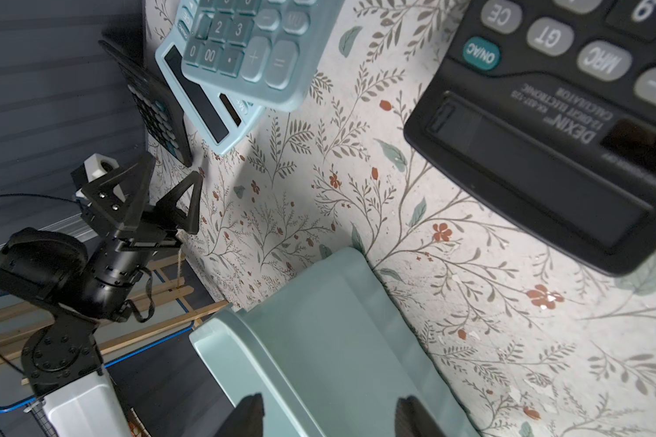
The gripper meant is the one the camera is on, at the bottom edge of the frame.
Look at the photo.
Prompt: How far off is the black calculator @ (159,109) from the fingertips in each gripper direction?
Response: left: 240 millimetres, up: 61 millimetres, forward: 373 millimetres

